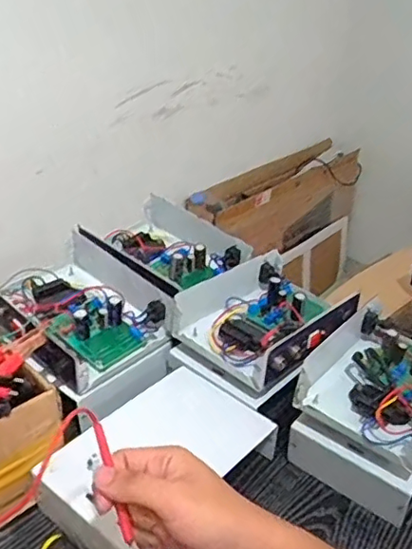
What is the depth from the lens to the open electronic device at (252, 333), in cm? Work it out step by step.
Edges: (254, 393), (358, 293)
Actual size parallel to the image plane ≈ 18.4 cm
Size in pixels = sqrt((358 - 254)^2 + (393 - 293)^2) = 144 px
Focal length ≈ 580 px
Distance = focal length * actual size / size in pixels = 580 * 18.4 / 144 = 74.1 cm
